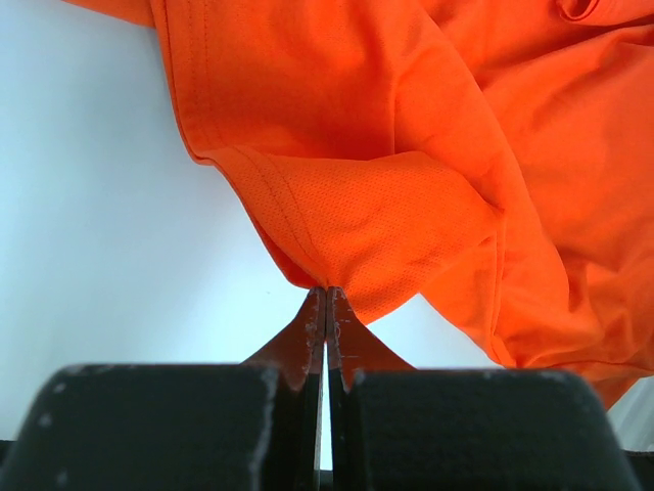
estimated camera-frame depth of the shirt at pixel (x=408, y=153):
209 millimeters
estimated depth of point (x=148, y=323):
241 millimeters
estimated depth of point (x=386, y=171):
180 millimeters
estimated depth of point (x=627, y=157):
304 millimeters
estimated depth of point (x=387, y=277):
175 millimeters
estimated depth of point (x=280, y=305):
266 millimeters
